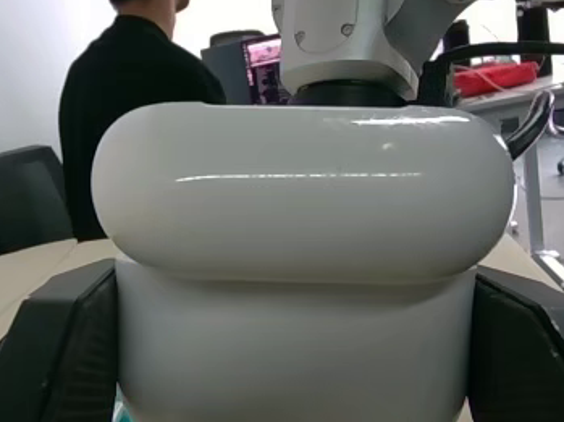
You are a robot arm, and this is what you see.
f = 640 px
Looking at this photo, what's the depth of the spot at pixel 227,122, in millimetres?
83 mm.

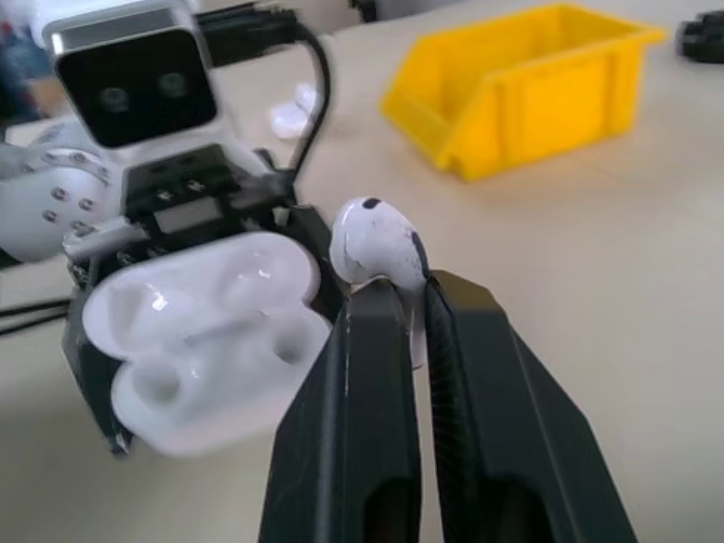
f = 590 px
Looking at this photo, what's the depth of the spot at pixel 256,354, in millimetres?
129 mm.

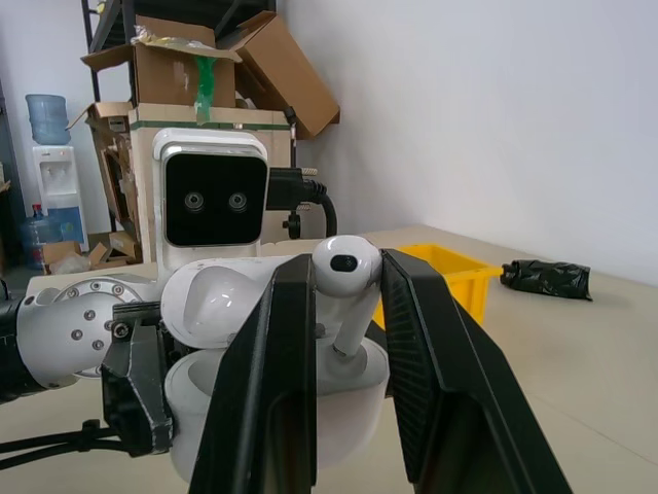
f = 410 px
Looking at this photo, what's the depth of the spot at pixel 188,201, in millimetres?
154 mm.

